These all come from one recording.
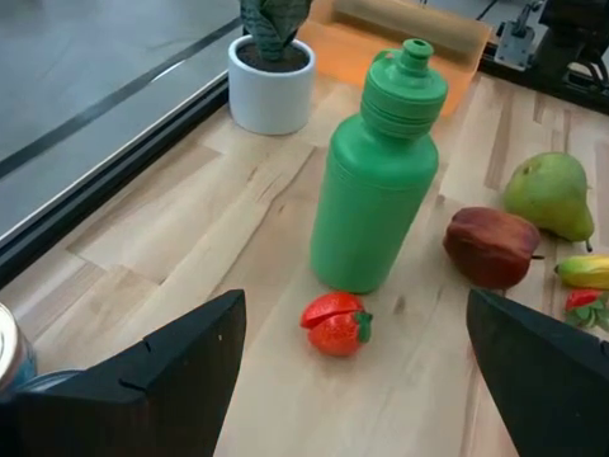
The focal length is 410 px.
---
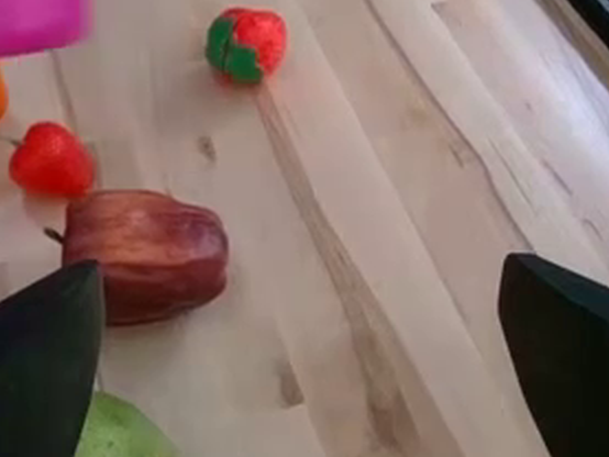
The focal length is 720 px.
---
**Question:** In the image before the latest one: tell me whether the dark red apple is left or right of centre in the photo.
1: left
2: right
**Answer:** 2

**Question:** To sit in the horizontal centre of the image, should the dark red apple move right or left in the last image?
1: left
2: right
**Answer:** 2

